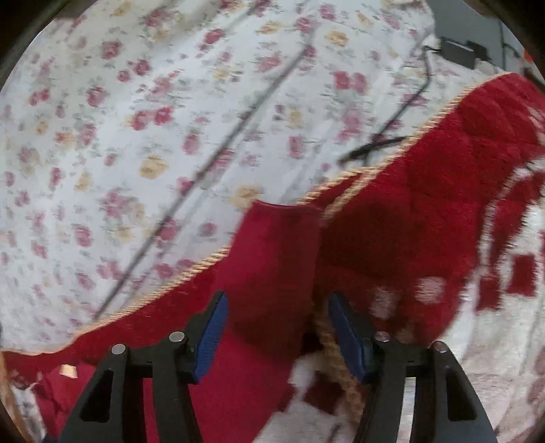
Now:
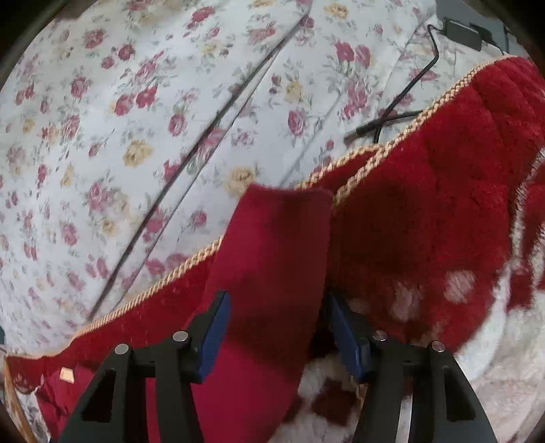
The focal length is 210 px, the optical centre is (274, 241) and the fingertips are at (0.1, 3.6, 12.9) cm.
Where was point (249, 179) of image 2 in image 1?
[253, 196]
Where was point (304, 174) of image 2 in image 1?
[300, 193]
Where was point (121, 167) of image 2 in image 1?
[137, 179]
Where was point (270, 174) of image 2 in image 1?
[271, 192]
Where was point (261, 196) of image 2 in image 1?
[263, 211]
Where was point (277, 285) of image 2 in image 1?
[274, 288]
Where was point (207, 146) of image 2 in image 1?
[217, 166]
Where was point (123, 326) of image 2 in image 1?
[128, 326]
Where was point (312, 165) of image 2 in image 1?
[308, 185]
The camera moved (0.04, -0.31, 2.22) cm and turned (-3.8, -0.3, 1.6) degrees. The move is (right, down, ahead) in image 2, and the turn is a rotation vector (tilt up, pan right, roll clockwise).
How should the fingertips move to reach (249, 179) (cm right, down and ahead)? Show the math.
Match in image 1: (253, 196)
Lens distortion: small
Without the rotation = (253, 196) rotated by (3.8, 0.3, -1.6) degrees = (252, 182)
Parallax in x = 252 - 249 = 3 px, too small to triangulate
Depth ≈ 15.9 cm
Right of the camera ≈ -1.9 cm
Down from the camera ≈ -4.9 cm
Offset = (right, down, depth) - fingertips = (-1.9, -4.9, 15.9) - (0.1, 3.6, 12.9) = (-2.0, -8.5, 3.0) cm
Between the fingers? no
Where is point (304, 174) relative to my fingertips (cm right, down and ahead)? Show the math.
Match in image 1: (300, 193)
Lens distortion: small
Without the rotation = (300, 193) rotated by (3.8, 0.3, -1.6) degrees = (300, 177)
Parallax in x = 300 - 304 = -4 px, too small to triangulate
Depth ≈ 16.5 cm
Right of the camera = (x - centre x) · depth / focal length = (304 - 274) · 16.5 / 210 = 2.4 cm
Down from the camera = (y - centre y) · depth / focal length = (174 - 241) · 16.5 / 210 = -5.3 cm
Offset = (right, down, depth) - fingertips = (2.4, -5.3, 16.5) - (0.1, 3.6, 12.9) = (2.3, -8.9, 3.6) cm
Between the fingers? no
